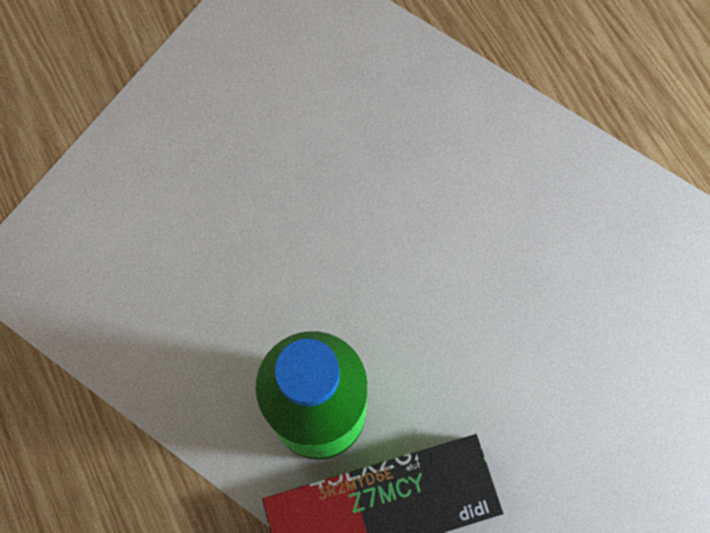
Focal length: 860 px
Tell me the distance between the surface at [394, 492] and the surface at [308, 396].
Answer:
130 millimetres
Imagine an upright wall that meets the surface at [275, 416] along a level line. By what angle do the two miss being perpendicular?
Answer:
60 deg
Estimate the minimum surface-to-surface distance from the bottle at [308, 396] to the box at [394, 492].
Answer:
13 millimetres
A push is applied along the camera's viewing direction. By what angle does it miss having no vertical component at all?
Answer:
72 deg
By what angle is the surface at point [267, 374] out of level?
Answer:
60 deg
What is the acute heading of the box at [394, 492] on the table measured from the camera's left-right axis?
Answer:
16 deg
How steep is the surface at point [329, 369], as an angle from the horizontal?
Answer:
0 deg
